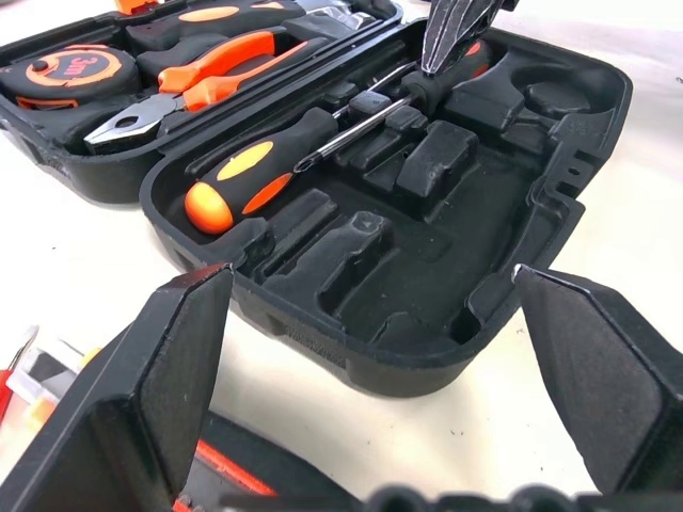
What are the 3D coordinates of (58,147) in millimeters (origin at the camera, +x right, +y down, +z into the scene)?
(-119, -47, 177)

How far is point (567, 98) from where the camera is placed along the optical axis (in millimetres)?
237

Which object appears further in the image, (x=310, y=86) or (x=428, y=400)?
(x=310, y=86)

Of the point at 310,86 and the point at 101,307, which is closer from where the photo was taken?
the point at 101,307

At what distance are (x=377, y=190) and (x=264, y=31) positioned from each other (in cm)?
14.5

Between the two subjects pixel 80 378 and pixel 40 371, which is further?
pixel 40 371

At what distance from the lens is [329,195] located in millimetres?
178

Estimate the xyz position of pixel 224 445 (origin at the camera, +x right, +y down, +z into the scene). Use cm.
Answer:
(-3.3, 5.2, 11.9)

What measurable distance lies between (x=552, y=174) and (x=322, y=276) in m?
0.10

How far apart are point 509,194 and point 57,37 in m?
0.26

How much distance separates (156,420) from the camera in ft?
0.20

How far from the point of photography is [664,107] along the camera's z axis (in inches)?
10.93

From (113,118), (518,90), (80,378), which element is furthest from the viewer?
(518,90)

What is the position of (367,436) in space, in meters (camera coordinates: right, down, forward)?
(0.008, 0.054, 0.129)

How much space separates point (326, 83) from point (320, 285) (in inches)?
5.27

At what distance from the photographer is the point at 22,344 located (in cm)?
14.3

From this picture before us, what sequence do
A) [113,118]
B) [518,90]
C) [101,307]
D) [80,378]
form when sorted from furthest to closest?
1. [518,90]
2. [113,118]
3. [101,307]
4. [80,378]

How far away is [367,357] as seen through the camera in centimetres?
11.3

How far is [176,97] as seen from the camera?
0.684 feet

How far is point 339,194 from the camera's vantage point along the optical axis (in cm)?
19.4

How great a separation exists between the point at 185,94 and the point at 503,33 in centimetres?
19.5

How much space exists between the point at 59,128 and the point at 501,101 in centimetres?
21.2

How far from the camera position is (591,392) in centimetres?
7.3
